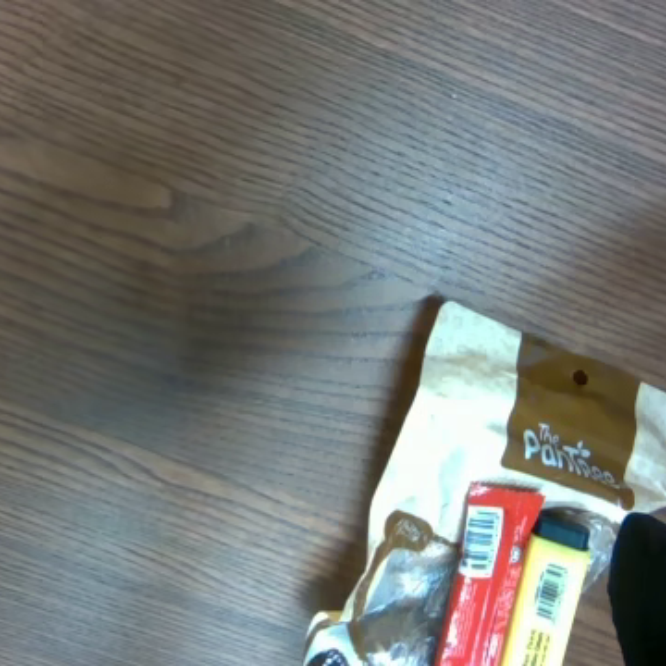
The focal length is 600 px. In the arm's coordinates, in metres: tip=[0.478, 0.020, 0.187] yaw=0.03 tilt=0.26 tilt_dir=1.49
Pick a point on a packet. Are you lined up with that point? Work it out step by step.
Packet: pixel (531, 419)
Going straight down, the gripper lands at: (268, 325)
Error right in the image ≈ 0.115 m
Error up in the image ≈ -0.035 m
Image right, in the arm's axes = (cos(yaw), sin(yaw)) = (cos(0.03), sin(0.03)) = (1.000, 0.030)
Image up, in the arm's axes = (-sin(yaw), cos(yaw)) = (-0.030, 1.000)
Move = error right × image right + error up × image up = 0.115 × (1.000, 0.030) + (-0.035) × (-0.030, 1.000) = (0.116, -0.032) m
Target = tip + move = (0.478, 0.020) + (0.116, -0.032) = (0.594, -0.012) m
Length of the move = √(0.116² + (-0.032)²) = 0.120 m
Lined up (within 0.02 m)? 0.120 ≥ 0.02, so no
